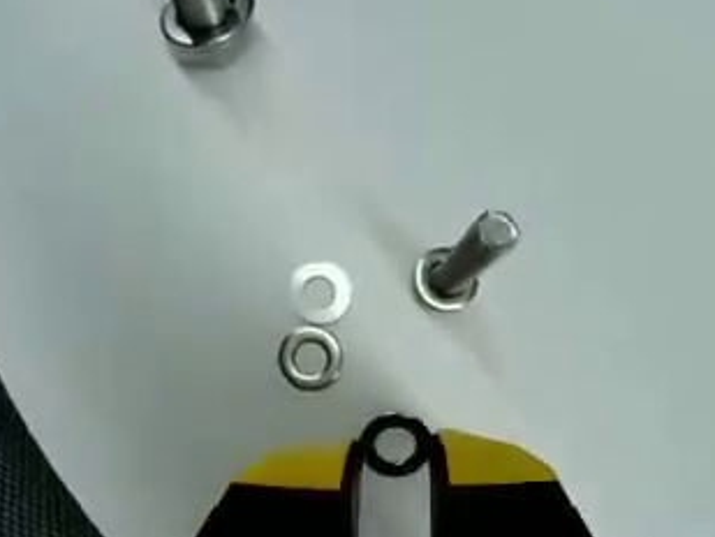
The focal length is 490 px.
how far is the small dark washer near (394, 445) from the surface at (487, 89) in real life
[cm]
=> 12.9 centimetres
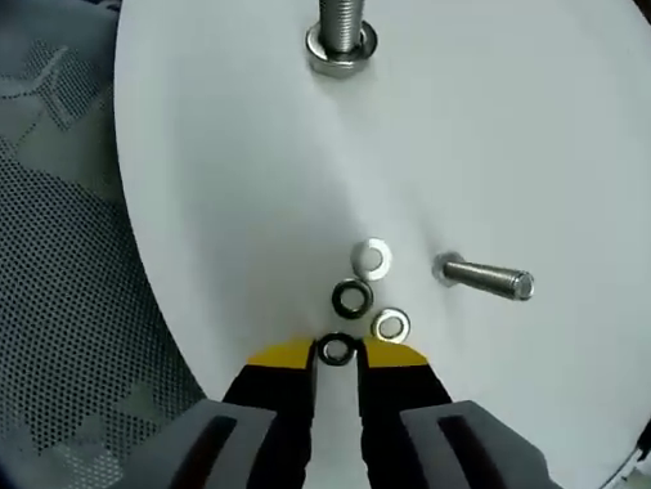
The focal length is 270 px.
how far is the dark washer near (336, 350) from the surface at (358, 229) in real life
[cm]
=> 6.0 centimetres
